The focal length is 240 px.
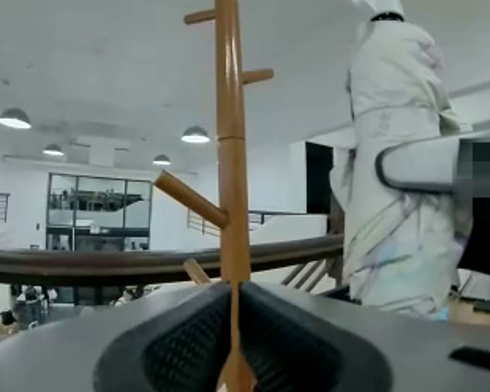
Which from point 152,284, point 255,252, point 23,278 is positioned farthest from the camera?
point 255,252

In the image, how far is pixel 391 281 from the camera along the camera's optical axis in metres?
0.133

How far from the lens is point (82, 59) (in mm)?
3326

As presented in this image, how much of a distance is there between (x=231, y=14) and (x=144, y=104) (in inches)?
232.78

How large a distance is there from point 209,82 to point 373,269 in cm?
511.4

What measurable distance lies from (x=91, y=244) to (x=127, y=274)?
838.6 cm

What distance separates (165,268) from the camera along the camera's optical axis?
0.637 m

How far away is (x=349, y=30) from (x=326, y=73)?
0.717m

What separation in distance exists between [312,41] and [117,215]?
24.957ft

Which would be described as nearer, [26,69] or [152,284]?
[152,284]

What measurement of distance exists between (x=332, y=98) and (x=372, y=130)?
11.896ft

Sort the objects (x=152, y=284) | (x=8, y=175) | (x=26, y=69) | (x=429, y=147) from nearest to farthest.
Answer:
(x=429, y=147)
(x=152, y=284)
(x=26, y=69)
(x=8, y=175)

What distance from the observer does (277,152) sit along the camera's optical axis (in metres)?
4.768

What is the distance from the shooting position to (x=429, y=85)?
0.128 m

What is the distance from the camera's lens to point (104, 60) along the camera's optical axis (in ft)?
11.529

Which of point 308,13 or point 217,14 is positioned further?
point 308,13

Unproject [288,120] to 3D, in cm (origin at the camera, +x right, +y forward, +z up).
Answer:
(78.2, 406.4, 131.9)

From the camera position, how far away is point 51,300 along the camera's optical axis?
6.597 m

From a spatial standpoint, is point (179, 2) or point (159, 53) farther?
point (159, 53)

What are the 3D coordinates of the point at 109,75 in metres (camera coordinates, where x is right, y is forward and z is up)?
(-2.687, 3.949, 2.361)

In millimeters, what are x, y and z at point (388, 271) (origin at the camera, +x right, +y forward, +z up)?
(87, 134, -47)

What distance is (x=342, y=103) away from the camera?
10.343 ft

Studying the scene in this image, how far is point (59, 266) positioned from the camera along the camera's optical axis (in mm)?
483
